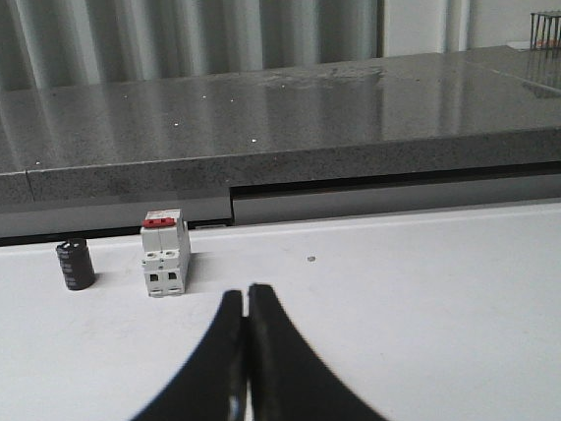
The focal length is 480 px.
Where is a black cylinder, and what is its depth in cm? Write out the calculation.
Location: (73, 252)
Endpoints: (69, 239), (82, 288)
Apparent span = sqrt((82 - 69)^2 + (288 - 239)^2) = 51 px
Actual span: about 5.2 cm
Distance = focal length * actual span / apparent span = 480 * 5.2 / 51 = 48.9 cm
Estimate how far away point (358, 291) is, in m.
0.453
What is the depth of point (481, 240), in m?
0.518
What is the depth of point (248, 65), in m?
1.073
